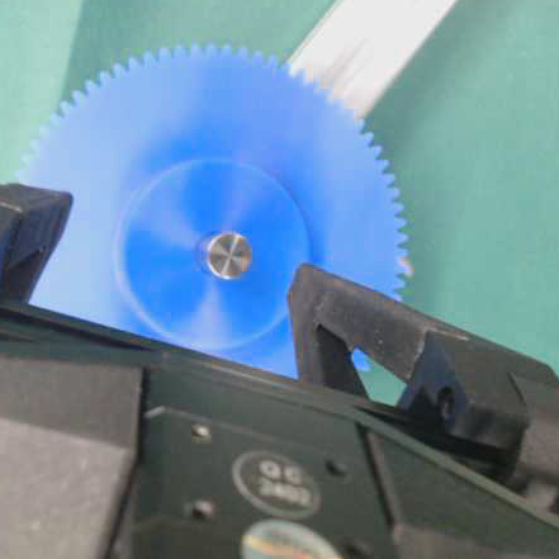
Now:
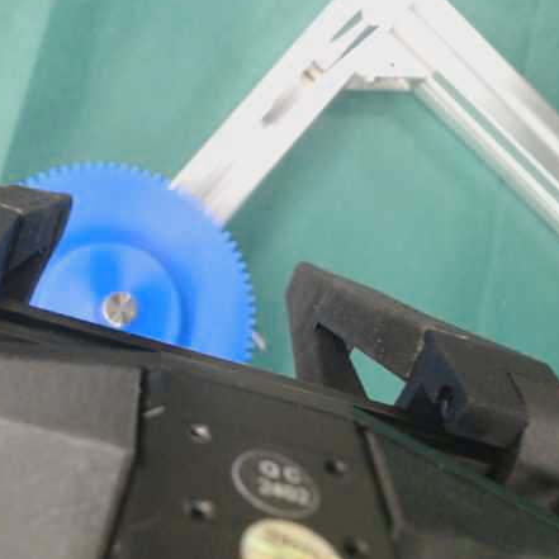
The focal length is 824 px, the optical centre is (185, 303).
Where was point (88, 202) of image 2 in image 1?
[179, 104]
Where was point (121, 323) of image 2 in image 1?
[229, 270]
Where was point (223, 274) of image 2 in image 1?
[364, 191]
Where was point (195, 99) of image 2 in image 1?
out of view
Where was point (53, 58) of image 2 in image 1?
out of view
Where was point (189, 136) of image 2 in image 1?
out of view
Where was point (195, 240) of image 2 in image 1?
[325, 147]
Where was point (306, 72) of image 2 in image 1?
out of view
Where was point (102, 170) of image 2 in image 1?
[196, 58]
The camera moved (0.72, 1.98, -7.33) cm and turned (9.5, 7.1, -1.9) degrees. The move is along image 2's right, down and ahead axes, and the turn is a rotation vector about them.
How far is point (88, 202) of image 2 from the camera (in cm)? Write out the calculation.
Match in image 1: (179, 104)
Lens distortion: small
Without the rotation = (179, 104) rotated by (-9.5, -7.1, 1.9) degrees = (82, 242)
Disparity in y = 242 - 202 = 40 px
Pixels from centre = 242 - 303 = -61 px
Depth = (focal length · move down - pixels from centre · move ahead) / disparity = (824 · 1.98 - (-61) · (-7.33)) / 40 = (1631.52 - 447.13) / 40 = 1184.39 / 40 = 29.6 cm
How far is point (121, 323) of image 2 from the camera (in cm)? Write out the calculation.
Match in image 1: (229, 270)
Lens distortion: small
Without the rotation = (229, 270) rotated by (-9.5, -7.1, 1.9) degrees = (125, 407)
Disparity in y = 407 - 323 = 84 px
Pixels from centre = 407 - 303 = 104 px
Depth = (focal length · move down - pixels from centre · move ahead) / disparity = (824 · 1.98 - 104 · (-7.33)) / 84 = (1631.52 - (-762.32)) / 84 = 2393.84 / 84 = 28.5 cm
